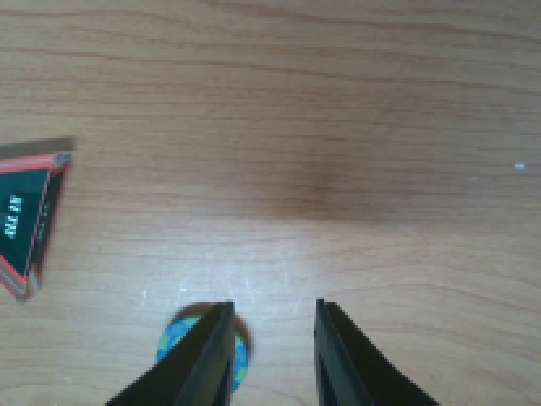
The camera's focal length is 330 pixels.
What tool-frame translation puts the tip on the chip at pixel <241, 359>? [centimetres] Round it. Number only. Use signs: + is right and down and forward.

[-1, 5, 3]

